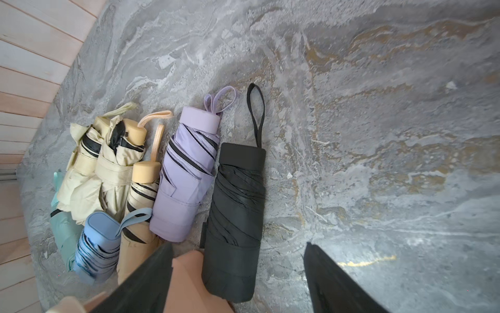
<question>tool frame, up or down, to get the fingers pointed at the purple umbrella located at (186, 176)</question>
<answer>down</answer>
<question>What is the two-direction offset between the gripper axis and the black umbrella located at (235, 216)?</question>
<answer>0.7 cm left and 5.1 cm down</answer>
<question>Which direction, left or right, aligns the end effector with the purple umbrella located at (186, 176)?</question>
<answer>left</answer>
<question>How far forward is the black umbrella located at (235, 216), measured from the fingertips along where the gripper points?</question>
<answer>about 7.7 cm</answer>
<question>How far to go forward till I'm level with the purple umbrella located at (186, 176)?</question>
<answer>about 12.2 cm</answer>
